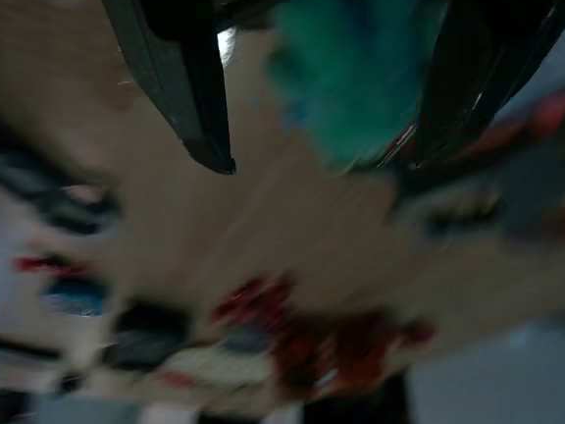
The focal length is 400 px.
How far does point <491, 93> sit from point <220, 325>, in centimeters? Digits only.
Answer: 49.7
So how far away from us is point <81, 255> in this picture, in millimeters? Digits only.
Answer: 367
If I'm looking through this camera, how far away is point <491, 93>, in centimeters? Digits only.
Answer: 7.4
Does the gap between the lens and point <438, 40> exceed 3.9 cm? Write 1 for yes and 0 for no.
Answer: 1
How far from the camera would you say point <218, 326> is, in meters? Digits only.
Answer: 0.528
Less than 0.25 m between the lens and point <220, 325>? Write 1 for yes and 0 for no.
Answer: 0
